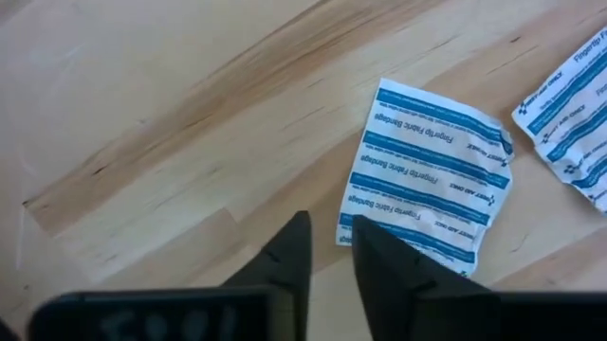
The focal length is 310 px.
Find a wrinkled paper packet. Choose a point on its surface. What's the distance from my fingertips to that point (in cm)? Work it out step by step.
Where the fingertips would meet: at (334, 227), depth ~ 11.0 cm
Wrinkled paper packet: at (429, 176), depth ~ 11.5 cm
Ahead = object depth - fingertip depth = 11.5 - 11.0 = 0.5 cm
Right of the fingertips ~ 3.6 cm
Down from the fingertips ~ -1.8 cm
Distance = sqrt(ahead**2 + right**2 + down**2) = sqrt(0.5**2 + 3.6**2 + (-1.8)**2) = 4.1 cm
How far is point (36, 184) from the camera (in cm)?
11.9
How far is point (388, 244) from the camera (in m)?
0.081
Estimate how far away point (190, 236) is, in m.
0.123
